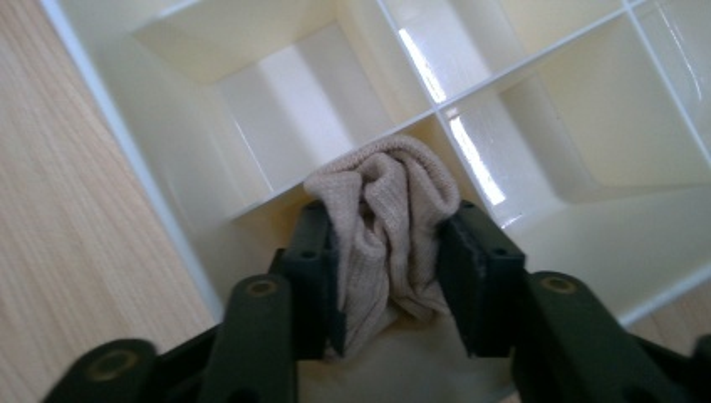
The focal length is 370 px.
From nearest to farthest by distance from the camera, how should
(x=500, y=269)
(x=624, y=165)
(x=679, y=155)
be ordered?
(x=500, y=269) < (x=679, y=155) < (x=624, y=165)

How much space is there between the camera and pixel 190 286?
147 millimetres

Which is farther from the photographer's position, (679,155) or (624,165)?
(624,165)

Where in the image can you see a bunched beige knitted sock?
(386,227)

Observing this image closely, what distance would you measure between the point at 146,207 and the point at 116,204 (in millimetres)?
12

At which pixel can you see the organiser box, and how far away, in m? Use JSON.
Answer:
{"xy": [277, 101], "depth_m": 0.148}

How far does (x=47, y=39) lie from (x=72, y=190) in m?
0.062

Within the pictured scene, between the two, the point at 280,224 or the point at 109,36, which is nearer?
the point at 109,36

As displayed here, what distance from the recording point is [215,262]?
0.070m

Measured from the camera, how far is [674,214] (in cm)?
10.3

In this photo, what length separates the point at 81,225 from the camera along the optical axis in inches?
5.72

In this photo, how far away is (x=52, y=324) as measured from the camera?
144mm

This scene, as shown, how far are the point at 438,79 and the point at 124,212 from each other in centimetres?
13.8

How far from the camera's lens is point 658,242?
95mm

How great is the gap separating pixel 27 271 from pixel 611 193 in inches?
9.12

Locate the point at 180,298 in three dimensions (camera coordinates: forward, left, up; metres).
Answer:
(0.146, 0.070, -0.039)

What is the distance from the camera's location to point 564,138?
0.150 metres

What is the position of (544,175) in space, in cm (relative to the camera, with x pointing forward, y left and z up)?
(15.0, -7.8, 1.1)

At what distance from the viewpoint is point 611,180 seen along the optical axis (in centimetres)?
14.2
